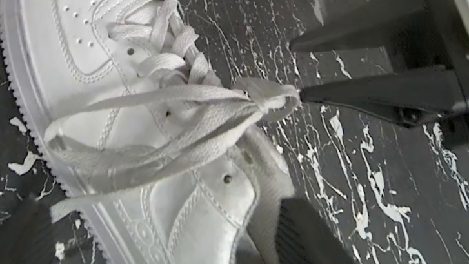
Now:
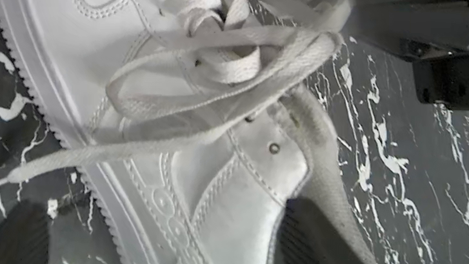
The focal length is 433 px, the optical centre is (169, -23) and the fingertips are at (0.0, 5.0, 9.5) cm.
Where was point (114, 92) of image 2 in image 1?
[103, 144]
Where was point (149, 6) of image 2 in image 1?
[129, 70]
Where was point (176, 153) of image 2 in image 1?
[153, 189]
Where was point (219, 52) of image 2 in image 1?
[183, 103]
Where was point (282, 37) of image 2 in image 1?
[235, 87]
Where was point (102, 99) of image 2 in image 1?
[95, 151]
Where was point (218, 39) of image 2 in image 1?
[182, 93]
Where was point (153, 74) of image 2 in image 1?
[133, 126]
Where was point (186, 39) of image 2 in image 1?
[157, 95]
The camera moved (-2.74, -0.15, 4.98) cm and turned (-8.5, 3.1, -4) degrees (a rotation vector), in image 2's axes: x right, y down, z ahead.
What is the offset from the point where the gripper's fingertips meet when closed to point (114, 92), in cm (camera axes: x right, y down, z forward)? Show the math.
Same point in image 1: (103, 144)
Lens distortion: small
Without the rotation = (103, 144) rotated by (8.5, -3.1, 4) degrees = (73, 69)
Shift in x = 73 - 114 = -41 px
Pixels from centre = 73 - 169 = -96 px
Depth = (focal length × move right - pixels from centre × move ahead) / shift = (433 × (-2.74) - (-96) × 4.98) / (-41) = (-1186.42 - (-478.08)) / (-41) = -708.34 / (-41) = 17.3 cm
Right of the camera ≈ -2.2 cm
Down from the camera ≈ 4.3 cm
Offset = (right, down, depth) - fingertips = (-2.2, 4.3, 17.3) - (0.0, 5.0, 9.5) = (-2.2, -0.7, 7.8) cm
Is that point where the fingertips would close? no
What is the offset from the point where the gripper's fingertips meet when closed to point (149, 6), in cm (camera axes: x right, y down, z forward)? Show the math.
Same point in image 1: (129, 70)
Lens distortion: small
Without the rotation = (129, 70) rotated by (8.5, -3.1, 4) degrees = (102, 1)
Shift in x = 102 - 149 = -47 px
Pixels from centre = 102 - 169 = -67 px
Depth = (focal length × move right - pixels from centre × move ahead) / shift = (433 × (-2.74) - (-67) × 4.98) / (-47) = (-1186.42 - (-333.66)) / (-47) = -852.76 / (-47) = 18.1 cm
Right of the camera = (x - centre x) × depth / focal length = (149 - 169) × 18.1 / 433 = -0.8 cm
Down from the camera = (y - centre y) × depth / focal length = (6 - (-23)) × 18.1 / 433 = 1.2 cm
Offset = (right, down, depth) - fingertips = (-0.8, 1.2, 18.1) - (0.0, 5.0, 9.5) = (-0.8, -3.8, 8.6) cm
Is that point where the fingertips would close? no
